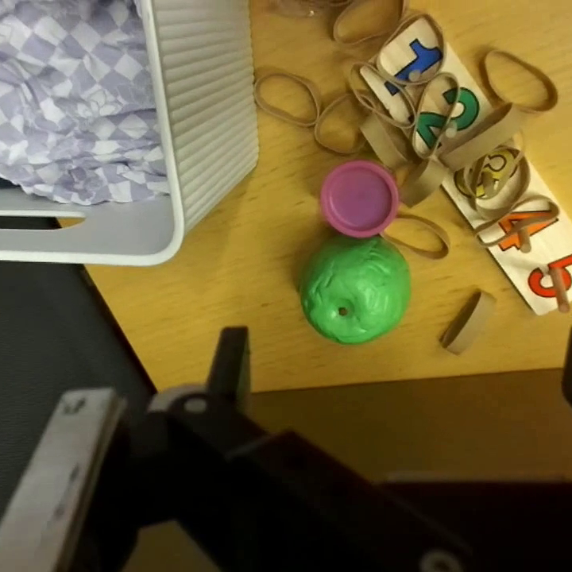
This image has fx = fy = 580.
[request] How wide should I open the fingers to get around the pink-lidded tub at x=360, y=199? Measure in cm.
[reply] 5.0 cm
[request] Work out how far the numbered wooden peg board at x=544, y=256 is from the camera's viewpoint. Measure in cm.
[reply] 40.9 cm
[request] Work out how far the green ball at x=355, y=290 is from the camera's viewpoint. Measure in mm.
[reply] 388 mm
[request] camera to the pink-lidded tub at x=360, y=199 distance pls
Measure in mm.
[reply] 378 mm
